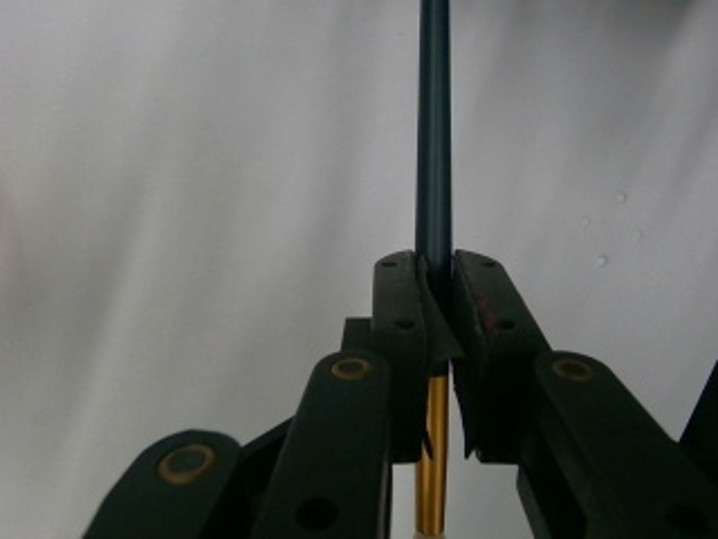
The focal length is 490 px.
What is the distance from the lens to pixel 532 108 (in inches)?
6.19

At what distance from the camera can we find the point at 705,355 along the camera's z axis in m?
0.168

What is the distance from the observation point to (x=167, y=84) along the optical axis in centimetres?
16.0

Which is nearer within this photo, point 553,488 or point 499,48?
point 553,488

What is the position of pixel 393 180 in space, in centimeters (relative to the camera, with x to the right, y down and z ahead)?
(1.2, -3.0, 16.3)

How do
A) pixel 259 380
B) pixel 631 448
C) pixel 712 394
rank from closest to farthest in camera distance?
pixel 631 448, pixel 259 380, pixel 712 394

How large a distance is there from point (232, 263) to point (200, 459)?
117mm

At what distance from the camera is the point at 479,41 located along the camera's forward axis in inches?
6.08

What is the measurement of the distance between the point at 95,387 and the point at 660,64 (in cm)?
22.2

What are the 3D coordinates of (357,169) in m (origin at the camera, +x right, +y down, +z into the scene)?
(0.000, -0.033, 0.162)

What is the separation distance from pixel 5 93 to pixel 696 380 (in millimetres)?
256

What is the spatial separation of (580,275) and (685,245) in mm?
38

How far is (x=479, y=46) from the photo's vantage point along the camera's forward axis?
15.5 centimetres

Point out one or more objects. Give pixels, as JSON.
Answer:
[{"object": "pen", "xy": [434, 135]}]

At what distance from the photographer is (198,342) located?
17.4 cm

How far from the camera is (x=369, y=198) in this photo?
164mm

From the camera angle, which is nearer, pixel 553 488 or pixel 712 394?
pixel 553 488

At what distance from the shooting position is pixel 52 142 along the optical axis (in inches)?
6.45
